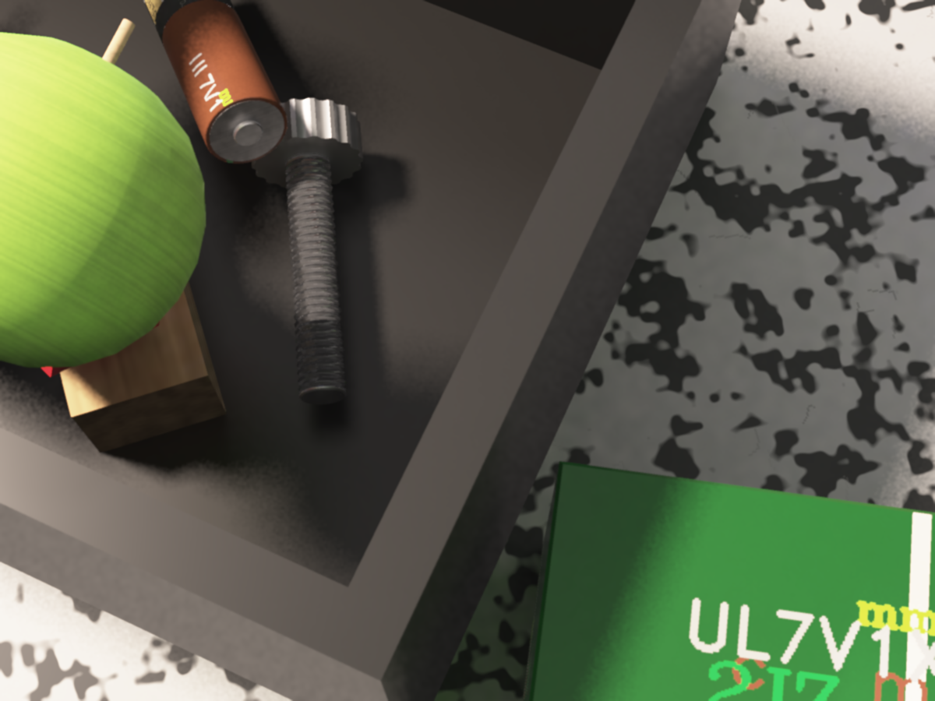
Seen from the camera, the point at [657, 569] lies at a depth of 29.2 centimetres.
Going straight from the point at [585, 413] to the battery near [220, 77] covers 12.4 centimetres.
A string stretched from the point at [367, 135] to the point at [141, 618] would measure 14.6 centimetres.
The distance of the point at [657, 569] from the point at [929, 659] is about 5.4 centimetres.
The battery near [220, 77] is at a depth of 36.4 centimetres.
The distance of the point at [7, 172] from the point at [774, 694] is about 16.8 centimetres.
